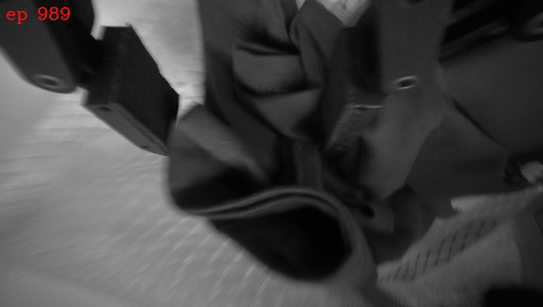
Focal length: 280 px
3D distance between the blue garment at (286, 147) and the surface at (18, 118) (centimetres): 13.5
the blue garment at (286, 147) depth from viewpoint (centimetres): 9.3
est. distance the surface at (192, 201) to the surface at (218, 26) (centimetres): 5.5
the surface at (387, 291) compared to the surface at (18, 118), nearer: surface at (18, 118)
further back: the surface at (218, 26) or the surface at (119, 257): surface at (119, 257)
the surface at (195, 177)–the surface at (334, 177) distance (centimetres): 4.9
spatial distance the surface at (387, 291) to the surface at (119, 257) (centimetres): 22.7
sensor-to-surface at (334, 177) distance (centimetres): 10.0
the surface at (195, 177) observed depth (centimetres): 8.5
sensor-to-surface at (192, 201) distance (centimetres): 8.3
